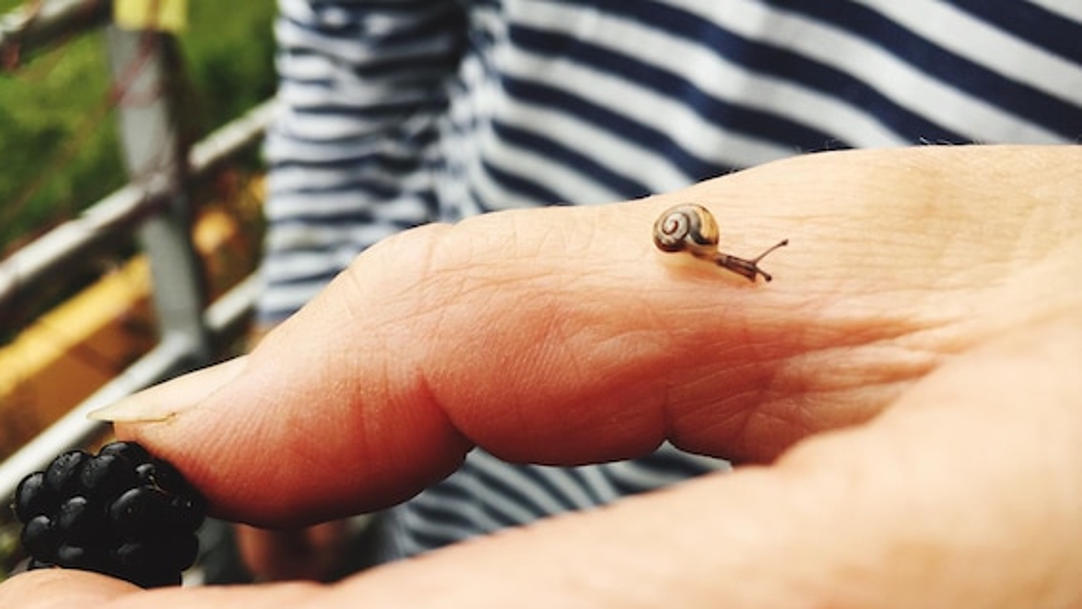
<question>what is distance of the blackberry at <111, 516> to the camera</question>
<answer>15.2 cm.</answer>
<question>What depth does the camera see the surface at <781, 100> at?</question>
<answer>20.3 cm.</answer>
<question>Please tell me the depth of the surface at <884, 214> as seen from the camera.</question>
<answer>13.8 cm.</answer>
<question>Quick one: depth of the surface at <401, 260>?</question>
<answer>14.9 cm.</answer>
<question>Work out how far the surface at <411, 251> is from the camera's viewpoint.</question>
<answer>14.9 cm.</answer>
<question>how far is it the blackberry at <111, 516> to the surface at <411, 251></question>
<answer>3.8 cm.</answer>
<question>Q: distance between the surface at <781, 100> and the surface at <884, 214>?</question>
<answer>6.9 cm.</answer>
